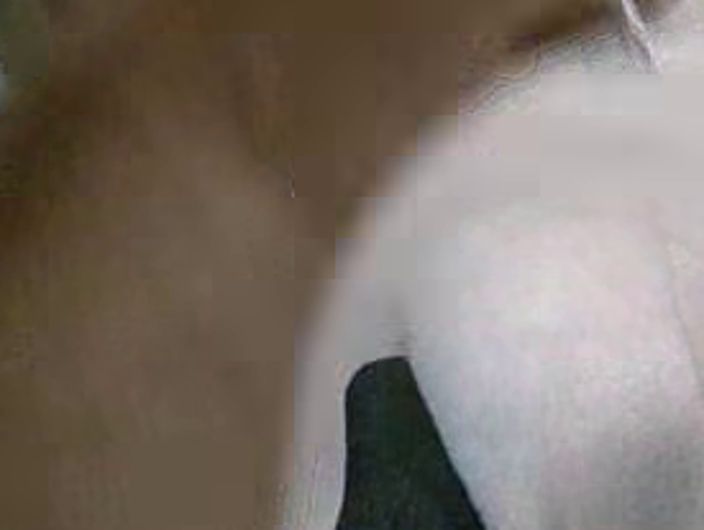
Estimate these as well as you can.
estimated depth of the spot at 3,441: 31.6 cm.
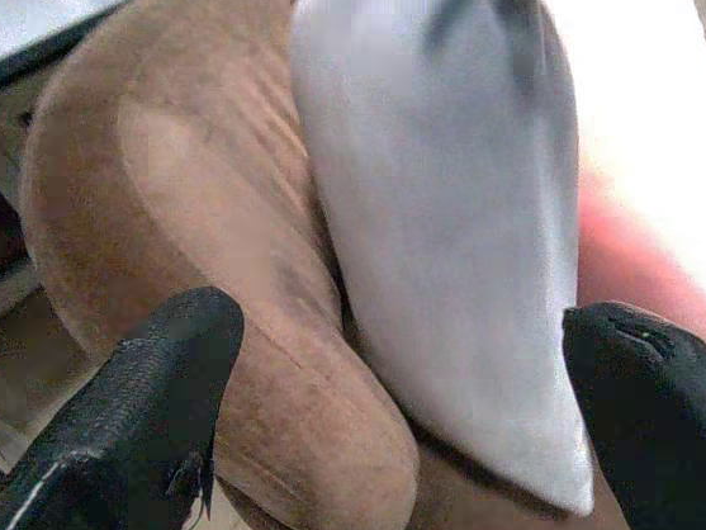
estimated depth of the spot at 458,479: 48.7 cm.
